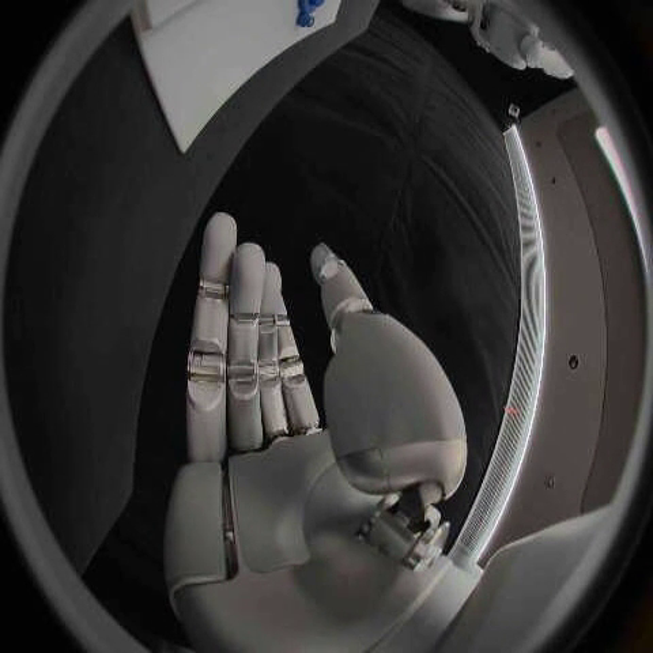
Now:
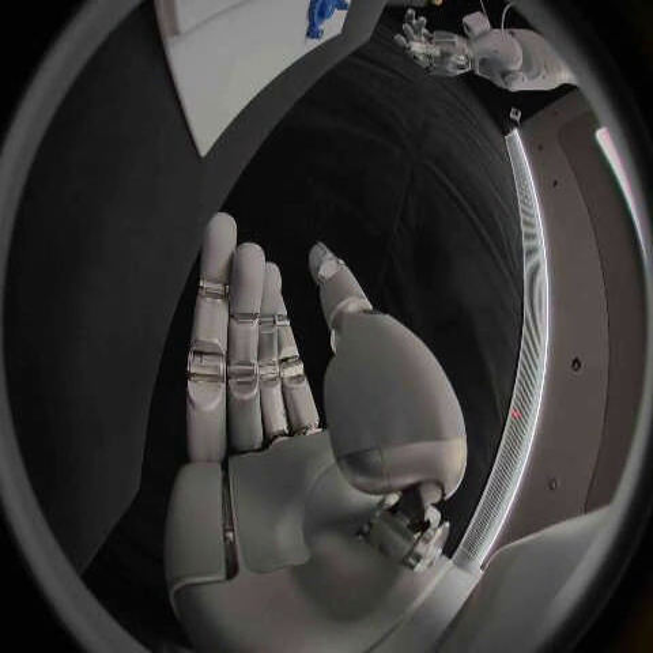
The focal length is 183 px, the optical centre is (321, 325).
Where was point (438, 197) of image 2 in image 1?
[436, 194]
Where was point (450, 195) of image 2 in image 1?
[449, 192]
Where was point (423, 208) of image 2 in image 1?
[421, 205]
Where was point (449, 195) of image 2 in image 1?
[448, 192]
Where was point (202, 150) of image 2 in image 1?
[182, 146]
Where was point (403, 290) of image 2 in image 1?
[399, 288]
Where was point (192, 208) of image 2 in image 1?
[175, 206]
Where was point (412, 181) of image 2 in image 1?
[410, 177]
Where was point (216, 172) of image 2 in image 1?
[201, 168]
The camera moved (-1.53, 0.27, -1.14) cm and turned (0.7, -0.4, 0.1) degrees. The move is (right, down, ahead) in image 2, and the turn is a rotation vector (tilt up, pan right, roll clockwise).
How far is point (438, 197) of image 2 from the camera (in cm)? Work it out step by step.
Match in image 1: (436, 194)
Lens distortion: too large to triangulate
Depth by eye ≈ 76.1 cm
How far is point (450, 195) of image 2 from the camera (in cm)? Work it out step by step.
Match in image 1: (449, 192)
Lens distortion: too large to triangulate
Depth by eye ≈ 78.9 cm
